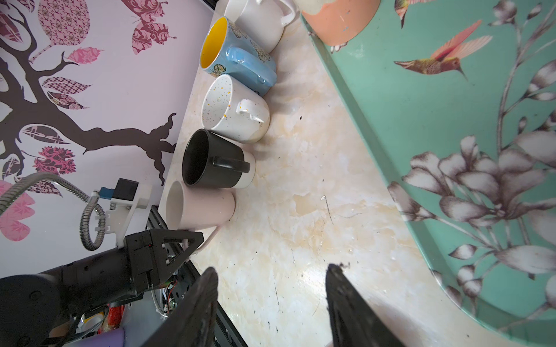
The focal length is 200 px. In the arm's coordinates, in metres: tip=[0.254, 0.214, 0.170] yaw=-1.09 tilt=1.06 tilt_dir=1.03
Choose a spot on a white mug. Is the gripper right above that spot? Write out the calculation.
White mug: at (234, 112)
Where the gripper would land: (372, 258)
Error right in the image ≈ -0.130 m
Error up in the image ≈ 0.185 m
Image right, in the arm's axes = (cos(yaw), sin(yaw)) = (cos(-1.09), sin(-1.09)) = (0.462, -0.887)
Image up, in the arm's axes = (-sin(yaw), cos(yaw)) = (0.887, 0.462)
Move = error right * image right + error up * image up = -0.130 * (0.462, -0.887) + 0.185 * (0.887, 0.462) = (0.104, 0.201) m
Target = tip + move = (0.254, 0.214) + (0.104, 0.201) = (0.358, 0.415) m
Distance to move = sqrt(0.104^2 + 0.201^2) = 0.226 m
Lined up (within 0.02 m)? 0.226 >= 0.02, so no
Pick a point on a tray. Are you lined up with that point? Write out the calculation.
Tray: at (473, 194)
Where the gripper would land: (372, 258)
Error right in the image ≈ 0.088 m
Error up in the image ≈ 0.048 m
Image right, in the arm's axes = (cos(yaw), sin(yaw)) = (cos(-1.09), sin(-1.09)) = (0.462, -0.887)
Image up, in the arm's axes = (-sin(yaw), cos(yaw)) = (0.887, 0.462)
Move = error right * image right + error up * image up = 0.088 * (0.462, -0.887) + 0.048 * (0.887, 0.462) = (0.083, -0.056) m
Target = tip + move = (0.254, 0.214) + (0.083, -0.056) = (0.337, 0.158) m
Distance to move = sqrt(0.083^2 + (-0.056)^2) = 0.100 m
Lined up (within 0.02 m)? 0.100 >= 0.02, so no
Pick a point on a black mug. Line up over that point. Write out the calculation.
Black mug: at (217, 165)
Where the gripper would land: (372, 258)
Error right in the image ≈ -0.160 m
Error up in the image ≈ 0.114 m
Image right, in the arm's axes = (cos(yaw), sin(yaw)) = (cos(-1.09), sin(-1.09)) = (0.462, -0.887)
Image up, in the arm's axes = (-sin(yaw), cos(yaw)) = (0.887, 0.462)
Move = error right * image right + error up * image up = -0.160 * (0.462, -0.887) + 0.114 * (0.887, 0.462) = (0.027, 0.195) m
Target = tip + move = (0.254, 0.214) + (0.027, 0.195) = (0.281, 0.409) m
Distance to move = sqrt(0.027^2 + 0.195^2) = 0.197 m
Already lined up (within 0.02 m)? 0.197 >= 0.02, so no
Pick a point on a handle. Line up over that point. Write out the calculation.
Handle: at (238, 55)
Where the gripper would land: (372, 258)
Error right in the image ≈ -0.101 m
Error up in the image ≈ 0.251 m
Image right, in the arm's axes = (cos(yaw), sin(yaw)) = (cos(-1.09), sin(-1.09)) = (0.462, -0.887)
Image up, in the arm's axes = (-sin(yaw), cos(yaw)) = (0.887, 0.462)
Move = error right * image right + error up * image up = -0.101 * (0.462, -0.887) + 0.251 * (0.887, 0.462) = (0.176, 0.206) m
Target = tip + move = (0.254, 0.214) + (0.176, 0.206) = (0.430, 0.420) m
Distance to move = sqrt(0.176^2 + 0.206^2) = 0.271 m
Already lined up (within 0.02 m)? 0.271 >= 0.02, so no
